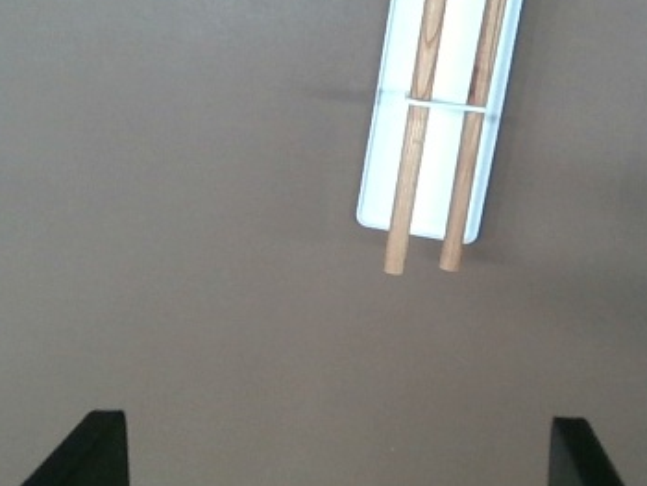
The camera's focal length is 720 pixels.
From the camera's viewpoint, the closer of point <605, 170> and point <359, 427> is point <605, 170>.
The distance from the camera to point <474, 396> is 65cm.
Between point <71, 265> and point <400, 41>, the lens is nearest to point <400, 41>.
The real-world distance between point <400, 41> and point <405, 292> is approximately 22cm.
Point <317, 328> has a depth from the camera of 66cm.
